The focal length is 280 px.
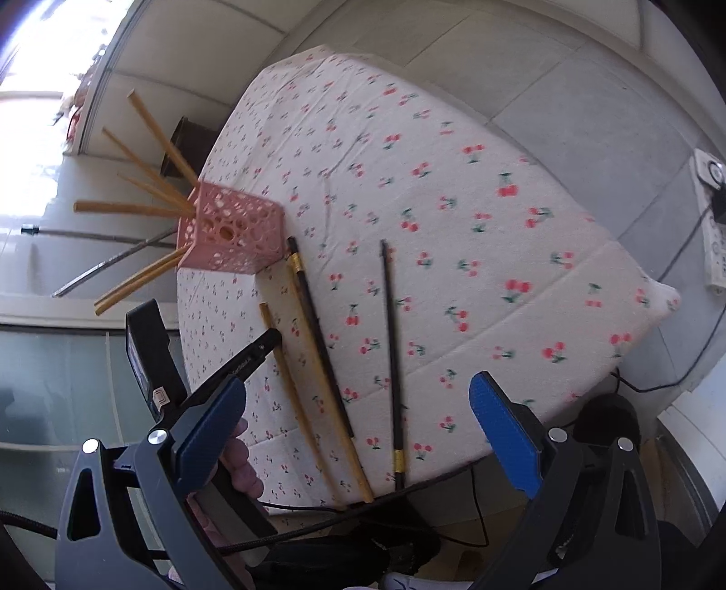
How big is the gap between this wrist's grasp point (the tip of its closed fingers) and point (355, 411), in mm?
108

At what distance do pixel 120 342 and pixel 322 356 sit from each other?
55.1cm

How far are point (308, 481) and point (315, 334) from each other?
17.0cm

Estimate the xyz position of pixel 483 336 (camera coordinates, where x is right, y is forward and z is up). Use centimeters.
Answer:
(7.8, 16.1, -2.2)

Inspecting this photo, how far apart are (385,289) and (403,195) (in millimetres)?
74

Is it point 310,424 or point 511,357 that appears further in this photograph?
point 310,424

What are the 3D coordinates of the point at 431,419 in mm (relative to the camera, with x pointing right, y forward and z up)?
(51, 179, -83)

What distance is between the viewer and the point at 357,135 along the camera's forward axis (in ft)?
0.76

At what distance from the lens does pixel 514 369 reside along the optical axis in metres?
0.15

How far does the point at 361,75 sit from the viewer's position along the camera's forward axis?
0.23 m

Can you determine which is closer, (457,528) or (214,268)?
(214,268)

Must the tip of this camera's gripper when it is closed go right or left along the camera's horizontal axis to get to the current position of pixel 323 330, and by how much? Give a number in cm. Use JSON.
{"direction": "left", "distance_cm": 3.2}

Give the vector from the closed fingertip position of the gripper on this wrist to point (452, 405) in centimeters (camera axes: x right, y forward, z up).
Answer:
(6.2, 4.1, -3.4)

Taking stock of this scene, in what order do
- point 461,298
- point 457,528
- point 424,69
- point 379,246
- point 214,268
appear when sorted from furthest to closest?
point 424,69 → point 457,528 → point 214,268 → point 379,246 → point 461,298

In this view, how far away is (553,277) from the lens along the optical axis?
0.13 m

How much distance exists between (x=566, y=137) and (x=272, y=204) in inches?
18.28

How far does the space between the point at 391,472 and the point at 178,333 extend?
2.020 ft

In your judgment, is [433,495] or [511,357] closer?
[511,357]

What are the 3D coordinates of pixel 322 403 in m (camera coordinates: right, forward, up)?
(-0.033, 0.247, -0.096)

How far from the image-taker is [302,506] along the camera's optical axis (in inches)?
10.49

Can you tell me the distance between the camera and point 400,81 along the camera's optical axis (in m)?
0.21

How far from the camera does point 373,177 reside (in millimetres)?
220

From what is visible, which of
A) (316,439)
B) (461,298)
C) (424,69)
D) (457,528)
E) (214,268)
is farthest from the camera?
(424,69)

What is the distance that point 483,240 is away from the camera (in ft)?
0.53

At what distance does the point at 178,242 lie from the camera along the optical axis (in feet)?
0.84

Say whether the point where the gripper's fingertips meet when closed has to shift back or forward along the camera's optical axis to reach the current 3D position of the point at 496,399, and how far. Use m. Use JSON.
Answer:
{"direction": "back", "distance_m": 0.043}

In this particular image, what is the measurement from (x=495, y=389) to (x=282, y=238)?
0.855ft
